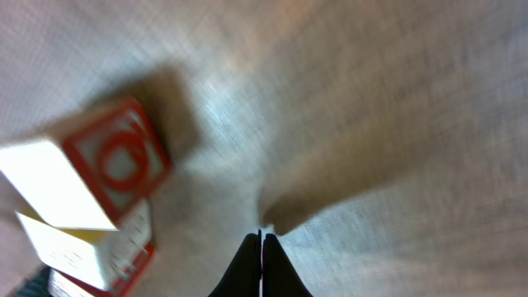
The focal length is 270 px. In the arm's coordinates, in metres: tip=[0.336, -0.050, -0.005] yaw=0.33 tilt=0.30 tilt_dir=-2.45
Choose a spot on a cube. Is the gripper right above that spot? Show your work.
Cube: at (83, 167)
Where the gripper would land: (265, 232)
Error right in the image: about -0.040 m
Error up in the image: about 0.039 m
Image right, in the arm's axes = (cos(yaw), sin(yaw)) = (cos(0.33), sin(0.33)) = (0.946, 0.324)
Image up, in the arm's axes = (-sin(yaw), cos(yaw)) = (-0.324, 0.946)
Move = error right * image right + error up * image up = -0.040 * (0.946, 0.324) + 0.039 * (-0.324, 0.946) = (-0.050, 0.024) m
Target = tip + move = (0.336, -0.050) + (-0.050, 0.024) = (0.286, -0.026) m
Distance to move = sqrt((-0.050)^2 + 0.024^2) = 0.055 m
Lined up (within 0.02 m)? 0.055 >= 0.02, so no
